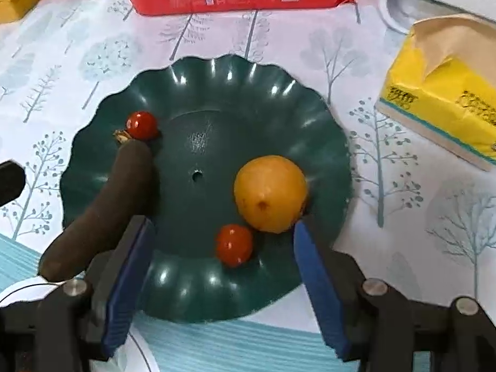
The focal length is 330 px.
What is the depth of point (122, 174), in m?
0.25
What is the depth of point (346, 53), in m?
0.34
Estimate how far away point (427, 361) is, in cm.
16.8
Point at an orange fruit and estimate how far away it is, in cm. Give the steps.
Location: (271, 188)
Endpoints: (270, 155), (270, 232)
Span in pixels = 232 - 155 = 77 px
True span ≈ 5.3 cm
Depth = focal length × true span / span in pixels = 330 × 5.3 / 77 = 22.7 cm
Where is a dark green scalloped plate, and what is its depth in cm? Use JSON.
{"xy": [223, 113], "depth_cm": 30.6}
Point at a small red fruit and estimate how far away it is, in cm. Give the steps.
Location: (232, 239)
Endpoints: (215, 245), (253, 245)
Span in pixels = 253 - 215 = 38 px
True span ≈ 2.6 cm
Depth = focal length × true span / span in pixels = 330 × 2.6 / 38 = 22.6 cm
